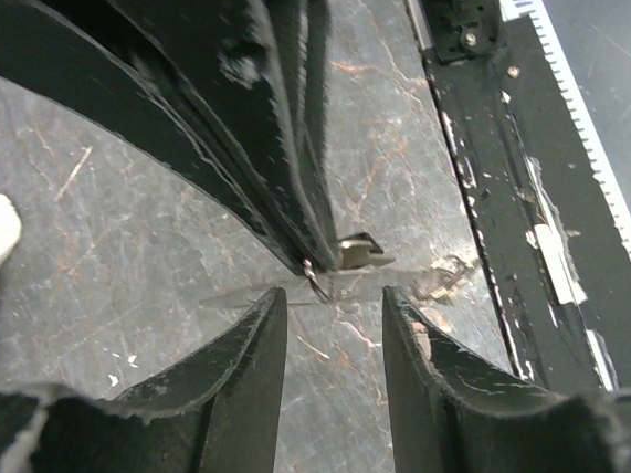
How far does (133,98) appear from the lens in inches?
3.41

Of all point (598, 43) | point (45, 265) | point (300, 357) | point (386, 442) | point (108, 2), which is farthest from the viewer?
point (45, 265)

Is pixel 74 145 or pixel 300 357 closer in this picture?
pixel 300 357

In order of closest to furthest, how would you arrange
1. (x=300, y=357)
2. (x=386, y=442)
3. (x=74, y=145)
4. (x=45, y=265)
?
1. (x=386, y=442)
2. (x=300, y=357)
3. (x=45, y=265)
4. (x=74, y=145)

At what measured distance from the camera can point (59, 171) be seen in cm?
53.5

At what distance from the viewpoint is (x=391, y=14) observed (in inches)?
19.95

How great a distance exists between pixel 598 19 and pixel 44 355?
632mm

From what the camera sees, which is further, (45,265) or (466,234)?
(45,265)

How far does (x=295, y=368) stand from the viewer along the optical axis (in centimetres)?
41.7

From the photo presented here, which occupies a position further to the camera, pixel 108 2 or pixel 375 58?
pixel 375 58

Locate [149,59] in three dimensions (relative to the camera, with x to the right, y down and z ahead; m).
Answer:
(-0.028, -0.031, 0.084)

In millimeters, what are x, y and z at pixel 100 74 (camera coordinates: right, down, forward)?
(-36, -27, 81)

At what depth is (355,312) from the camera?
42.0 cm

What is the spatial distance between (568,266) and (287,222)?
0.348 metres

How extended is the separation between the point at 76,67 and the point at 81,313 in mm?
452

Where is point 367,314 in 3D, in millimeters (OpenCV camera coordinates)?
(46, 68, 417)

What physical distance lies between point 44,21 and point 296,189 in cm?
5.9

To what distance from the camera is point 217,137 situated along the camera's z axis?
0.099 m

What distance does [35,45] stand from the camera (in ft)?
0.243

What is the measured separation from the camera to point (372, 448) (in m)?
0.384

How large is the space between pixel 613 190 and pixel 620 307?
10.3cm

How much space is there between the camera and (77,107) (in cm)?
8.7
